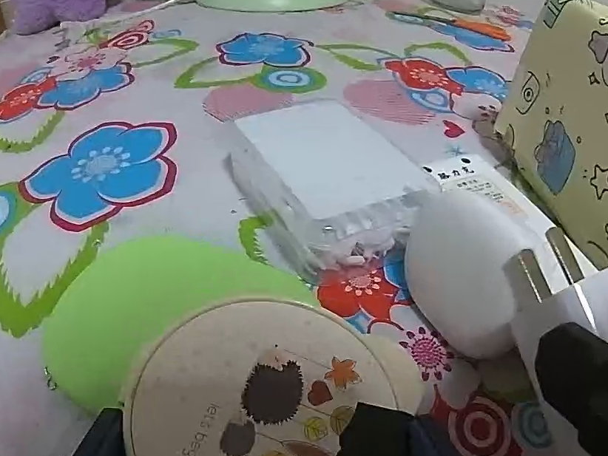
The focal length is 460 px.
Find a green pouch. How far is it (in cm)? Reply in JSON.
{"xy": [142, 313], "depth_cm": 14.7}
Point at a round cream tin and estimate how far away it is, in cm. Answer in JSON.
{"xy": [261, 430], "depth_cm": 11.0}
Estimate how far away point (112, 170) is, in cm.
21.4
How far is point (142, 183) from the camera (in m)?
0.205
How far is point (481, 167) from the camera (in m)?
0.178
